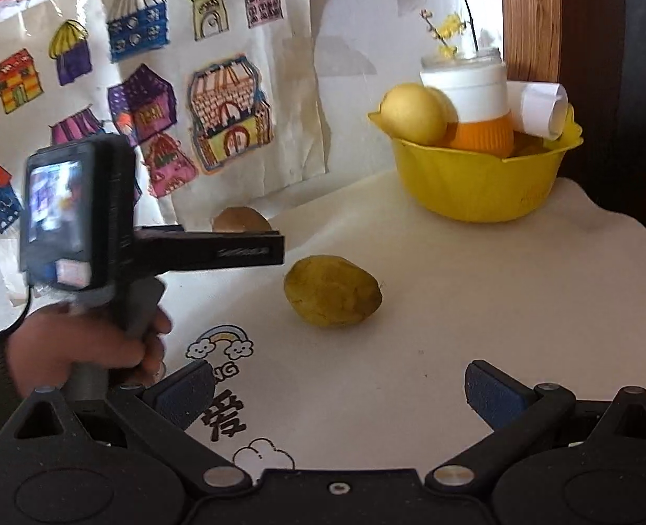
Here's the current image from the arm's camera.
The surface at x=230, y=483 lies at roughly 5.4 centimetres from the camera.
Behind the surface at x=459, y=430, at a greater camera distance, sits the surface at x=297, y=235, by 18.2 centimetres.
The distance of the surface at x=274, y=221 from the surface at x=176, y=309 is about 14.7 centimetres.
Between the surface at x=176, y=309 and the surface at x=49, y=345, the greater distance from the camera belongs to the surface at x=176, y=309.
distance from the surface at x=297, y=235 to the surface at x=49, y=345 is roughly 27.0 centimetres
